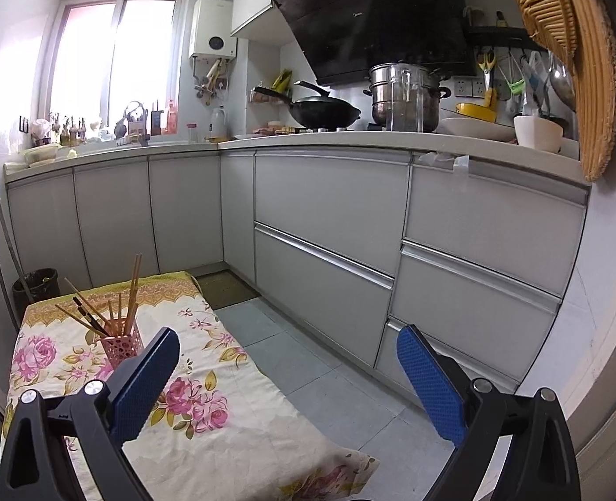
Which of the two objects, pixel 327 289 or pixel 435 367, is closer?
pixel 435 367

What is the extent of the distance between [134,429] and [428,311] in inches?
26.69

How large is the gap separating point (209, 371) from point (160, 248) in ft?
3.472

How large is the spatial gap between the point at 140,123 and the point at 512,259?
2.035 m

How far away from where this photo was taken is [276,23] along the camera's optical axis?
1198 mm

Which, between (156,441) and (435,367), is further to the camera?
(156,441)

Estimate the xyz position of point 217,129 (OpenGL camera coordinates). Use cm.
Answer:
(-62.9, 86.8, -171.8)

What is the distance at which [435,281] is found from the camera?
1.971ft

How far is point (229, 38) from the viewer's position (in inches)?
57.75

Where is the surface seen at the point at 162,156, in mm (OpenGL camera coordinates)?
(-733, 480, -1173)

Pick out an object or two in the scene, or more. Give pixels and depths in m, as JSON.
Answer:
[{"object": "chopstick-filled pink holder", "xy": [120, 347], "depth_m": 0.398}]

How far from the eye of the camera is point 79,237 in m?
0.981

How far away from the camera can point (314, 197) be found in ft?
2.877

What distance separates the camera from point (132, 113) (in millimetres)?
1410

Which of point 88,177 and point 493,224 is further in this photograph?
point 88,177

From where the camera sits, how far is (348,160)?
736 mm

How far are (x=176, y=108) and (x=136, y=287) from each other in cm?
167.6

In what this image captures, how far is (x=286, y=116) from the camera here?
1722 millimetres
